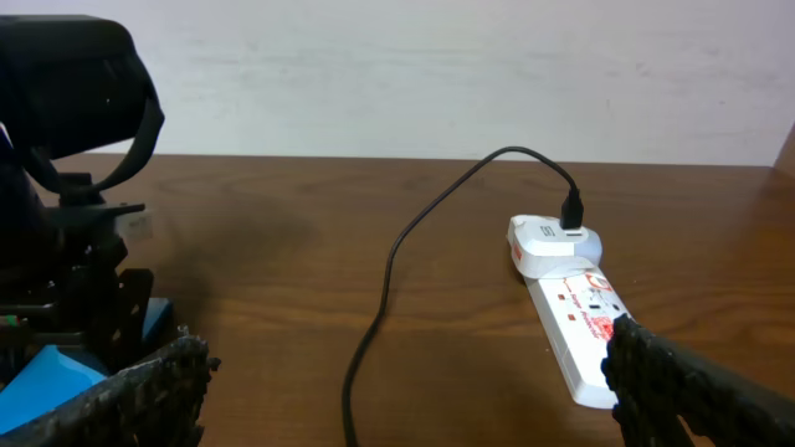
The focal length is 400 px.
the narrow white power strip socket side-to-side offset from the jaws = right by 142 millimetres
the black plug left-right relation to gripper = right
end effector approach distance the black plug = 236 millimetres
forward gap from fingertips along the gripper's axis to the narrow white power strip socket = 187 millimetres
